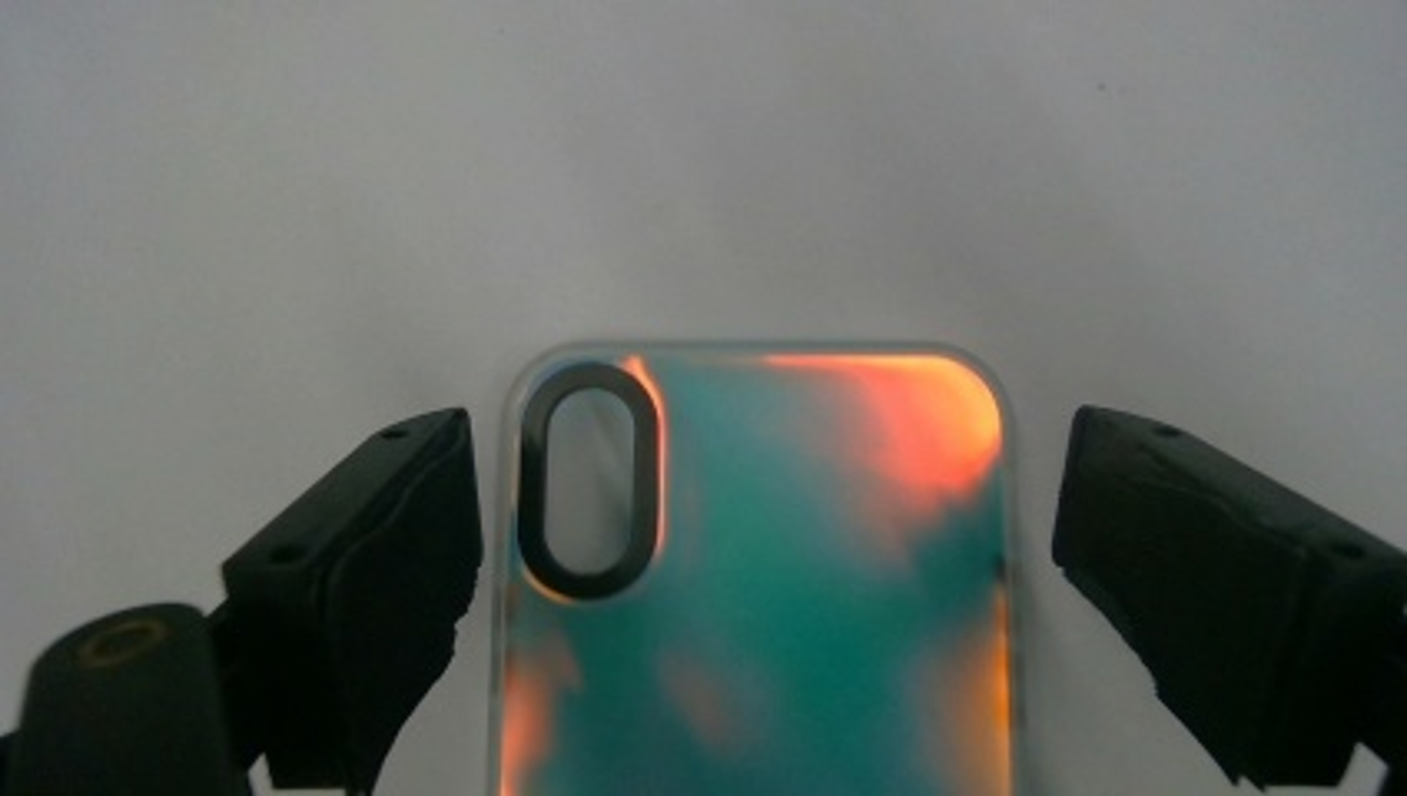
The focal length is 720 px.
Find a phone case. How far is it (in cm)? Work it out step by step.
Position in the image: (774, 658)
Edges: (499, 570), (1007, 570)
Size in pixels = 1007 − 499 = 508 px
Actual size ≈ 6.4 cm
Depth = focal length × actual size ÷ size in pixels = 720 × 6.4 ÷ 508 = 9.1 cm
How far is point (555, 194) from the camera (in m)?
0.119
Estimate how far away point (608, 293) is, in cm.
11.7
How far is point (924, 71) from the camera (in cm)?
12.1
